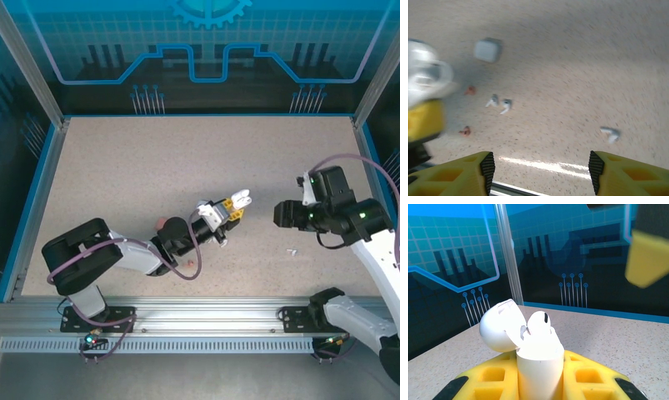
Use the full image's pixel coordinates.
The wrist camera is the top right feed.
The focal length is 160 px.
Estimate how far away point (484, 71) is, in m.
0.367
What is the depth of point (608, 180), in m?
0.068
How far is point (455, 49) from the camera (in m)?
0.398
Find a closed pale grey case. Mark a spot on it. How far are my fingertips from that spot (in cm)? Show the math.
Where the fingertips would meet: pixel (541, 159), depth ≈ 9.3 cm
Closed pale grey case: pixel (488, 50), depth ≈ 34.4 cm
Forward = object depth - fingertip depth = 34.4 - 9.3 = 25.1 cm
Right of the fingertips ≈ -11.2 cm
Down from the fingertips ≈ -14.2 cm
Straight-line distance = √(forward² + right² + down²) = √(25.1² + (-11.2)² + (-14.2)²) = 30.9 cm
